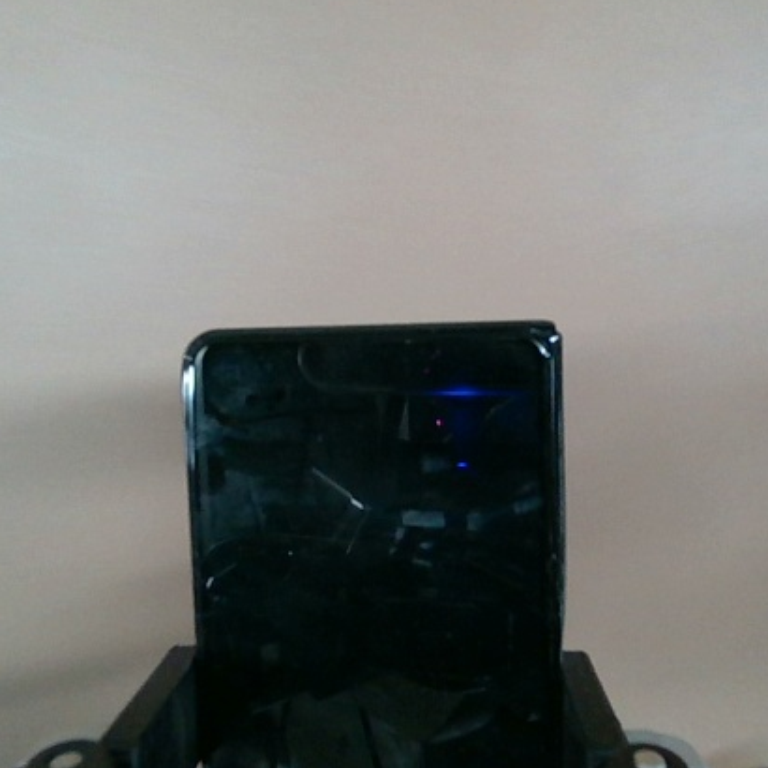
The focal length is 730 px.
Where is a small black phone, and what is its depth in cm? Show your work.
Position in the image: (377, 465)
Endpoints: (195, 589), (561, 582)
Span in the image = √((561 − 195)² + (589 − 582)²) = 366 px
Actual span ≈ 6.8 cm
Depth = focal length × actual span / span in the image = 730 × 6.8 / 366 = 13.6 cm
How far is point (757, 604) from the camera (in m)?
0.35
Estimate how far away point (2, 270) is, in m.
0.23
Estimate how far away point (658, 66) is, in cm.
28.8
